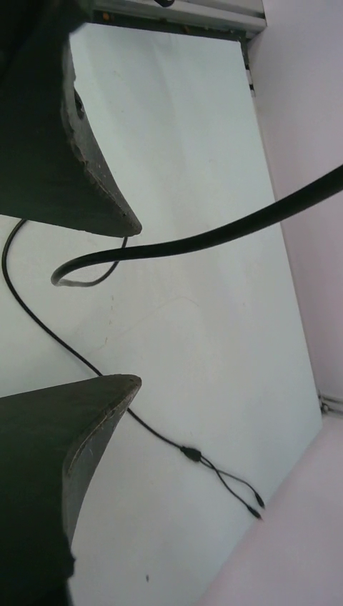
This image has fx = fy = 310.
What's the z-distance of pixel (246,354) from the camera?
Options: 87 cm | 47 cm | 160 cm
47 cm
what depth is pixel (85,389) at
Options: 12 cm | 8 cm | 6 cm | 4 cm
12 cm
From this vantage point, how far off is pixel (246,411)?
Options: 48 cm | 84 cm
48 cm
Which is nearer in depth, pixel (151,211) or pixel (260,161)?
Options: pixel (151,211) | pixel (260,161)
pixel (151,211)
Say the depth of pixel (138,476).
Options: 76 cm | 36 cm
36 cm
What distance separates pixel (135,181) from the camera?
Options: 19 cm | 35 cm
35 cm
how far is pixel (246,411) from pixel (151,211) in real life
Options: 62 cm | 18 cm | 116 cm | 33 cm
33 cm
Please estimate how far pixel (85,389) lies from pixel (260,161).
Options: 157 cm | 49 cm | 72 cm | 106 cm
49 cm
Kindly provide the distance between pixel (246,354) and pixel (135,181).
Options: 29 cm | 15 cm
29 cm
